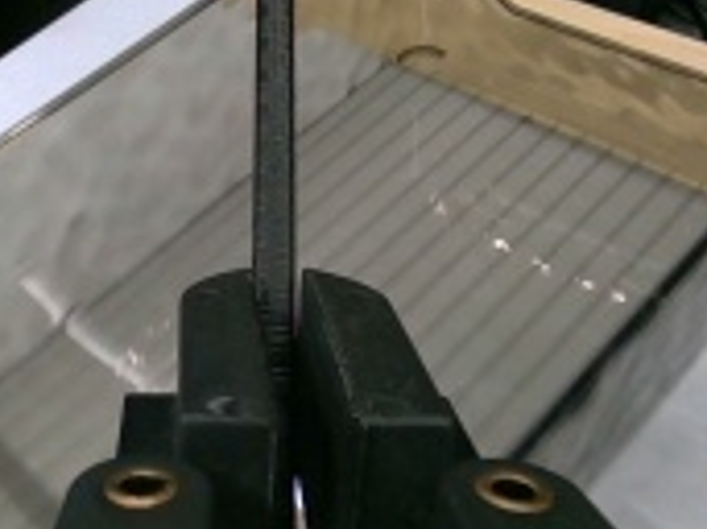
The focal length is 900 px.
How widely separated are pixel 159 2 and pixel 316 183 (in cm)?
13.9

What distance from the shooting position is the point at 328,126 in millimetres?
330

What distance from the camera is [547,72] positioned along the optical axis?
12.75 inches

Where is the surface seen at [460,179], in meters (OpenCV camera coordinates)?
(0.034, -0.028, 0.311)

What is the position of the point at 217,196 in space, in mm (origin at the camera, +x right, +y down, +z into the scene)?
(-48, -24, 308)

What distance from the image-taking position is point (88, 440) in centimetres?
25.0

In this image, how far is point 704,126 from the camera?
0.300 m

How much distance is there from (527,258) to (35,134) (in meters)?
0.152

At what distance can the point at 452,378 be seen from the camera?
10.28 inches

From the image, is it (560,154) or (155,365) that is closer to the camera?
(155,365)

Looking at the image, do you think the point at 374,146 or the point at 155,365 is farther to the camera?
the point at 374,146

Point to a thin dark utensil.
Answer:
[270, 47]

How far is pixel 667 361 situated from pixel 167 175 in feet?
0.500

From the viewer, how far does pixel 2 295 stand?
251 mm

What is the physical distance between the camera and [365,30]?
337 mm

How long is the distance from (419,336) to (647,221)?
82 mm

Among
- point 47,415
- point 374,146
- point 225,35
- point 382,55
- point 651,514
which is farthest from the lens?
point 382,55

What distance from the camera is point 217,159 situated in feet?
0.984
